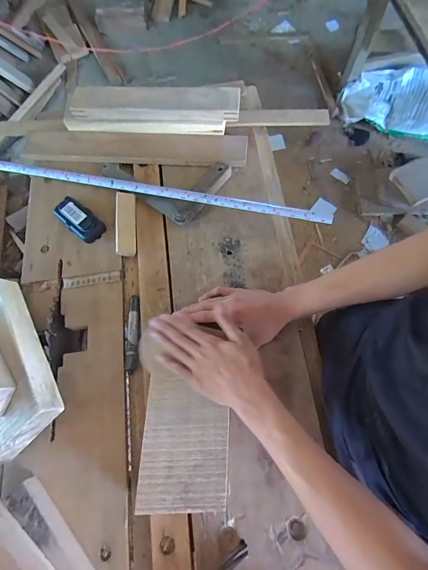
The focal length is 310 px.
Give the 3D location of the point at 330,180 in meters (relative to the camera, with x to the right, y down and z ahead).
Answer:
(0.607, -0.546, 1.606)

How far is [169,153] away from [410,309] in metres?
0.52

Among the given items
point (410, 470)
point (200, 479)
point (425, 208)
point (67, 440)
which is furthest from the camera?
point (425, 208)

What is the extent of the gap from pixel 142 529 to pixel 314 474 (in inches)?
11.84

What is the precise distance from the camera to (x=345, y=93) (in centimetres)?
168.9

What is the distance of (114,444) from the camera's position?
1.568 feet

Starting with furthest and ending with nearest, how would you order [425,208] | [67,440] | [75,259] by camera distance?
[425,208]
[75,259]
[67,440]

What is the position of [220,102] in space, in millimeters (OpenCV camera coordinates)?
(12, -351, 590)

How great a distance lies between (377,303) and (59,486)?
0.53m

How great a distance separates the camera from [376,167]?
159.5 centimetres

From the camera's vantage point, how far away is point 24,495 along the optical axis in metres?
0.43

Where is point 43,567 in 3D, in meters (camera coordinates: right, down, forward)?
(-0.213, 0.355, 0.386)

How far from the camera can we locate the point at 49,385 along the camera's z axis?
45.5 cm

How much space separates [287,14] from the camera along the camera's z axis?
6.418ft

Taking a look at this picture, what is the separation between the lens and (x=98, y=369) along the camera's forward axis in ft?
1.69

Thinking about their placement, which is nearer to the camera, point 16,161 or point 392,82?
point 16,161

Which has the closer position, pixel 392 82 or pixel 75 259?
pixel 75 259

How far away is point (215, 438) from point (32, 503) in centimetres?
26.6

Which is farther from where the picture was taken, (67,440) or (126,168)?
(126,168)

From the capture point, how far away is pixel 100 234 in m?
0.59

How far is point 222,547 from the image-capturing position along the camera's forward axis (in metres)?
0.42

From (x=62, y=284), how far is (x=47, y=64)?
2.20 m

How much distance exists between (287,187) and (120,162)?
1140mm
